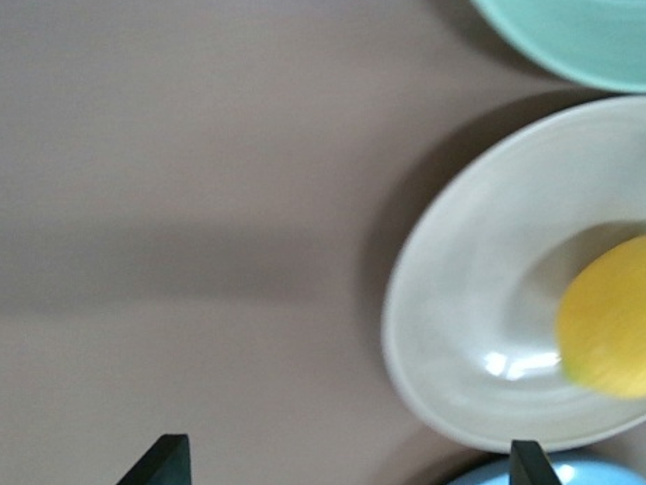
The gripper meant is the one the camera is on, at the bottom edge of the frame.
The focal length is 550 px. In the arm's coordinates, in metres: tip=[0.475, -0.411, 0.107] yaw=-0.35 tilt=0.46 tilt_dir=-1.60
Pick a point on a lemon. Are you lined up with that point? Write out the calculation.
Lemon: at (643, 315)
Spot straight below the gripper: (326, 283)
Offset right in the image ≈ 0.139 m
Offset up in the image ≈ -0.010 m
Image right, in the arm's axes = (cos(yaw), sin(yaw)) = (cos(-0.35), sin(-0.35)) = (0.939, -0.343)
Image up, in the arm's axes = (-sin(yaw), cos(yaw)) = (0.343, 0.939)
Move = offset right × image right + offset up × image up = 0.139 × (0.939, -0.343) + (-0.010) × (0.343, 0.939) = (0.127, -0.057) m
New position = tip + move = (0.475, -0.411) + (0.127, -0.057) = (0.602, -0.468) m
Length of the move = √(0.127² + (-0.057)²) = 0.139 m
Lined up (within 0.02 m)? 0.139 ≥ 0.02, so no
